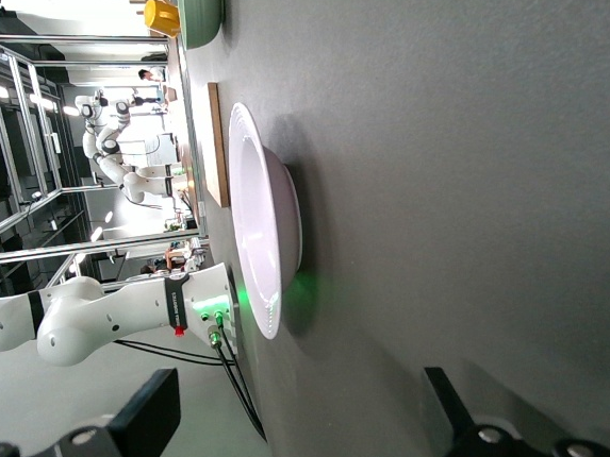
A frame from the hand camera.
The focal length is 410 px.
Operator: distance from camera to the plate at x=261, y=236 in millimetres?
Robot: 438
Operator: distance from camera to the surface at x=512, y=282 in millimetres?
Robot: 129
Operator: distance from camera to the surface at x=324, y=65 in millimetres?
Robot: 259
